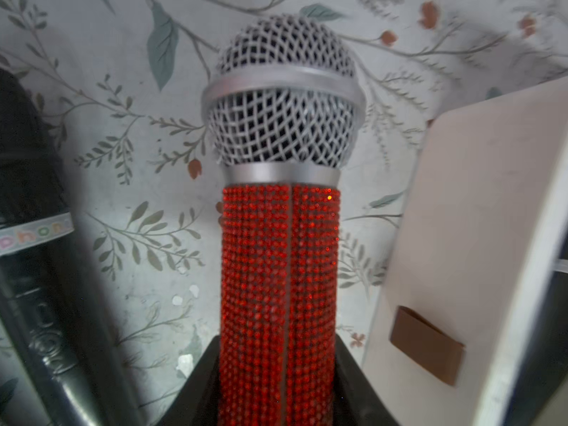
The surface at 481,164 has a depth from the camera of five inches.
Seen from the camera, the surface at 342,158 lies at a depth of three inches.
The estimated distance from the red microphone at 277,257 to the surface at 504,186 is five inches.
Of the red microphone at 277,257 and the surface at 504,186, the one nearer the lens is the red microphone at 277,257.
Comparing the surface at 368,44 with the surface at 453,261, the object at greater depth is the surface at 368,44.
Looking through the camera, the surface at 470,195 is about five inches away.
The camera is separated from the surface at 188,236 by six inches.
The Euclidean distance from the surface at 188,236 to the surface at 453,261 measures six inches.
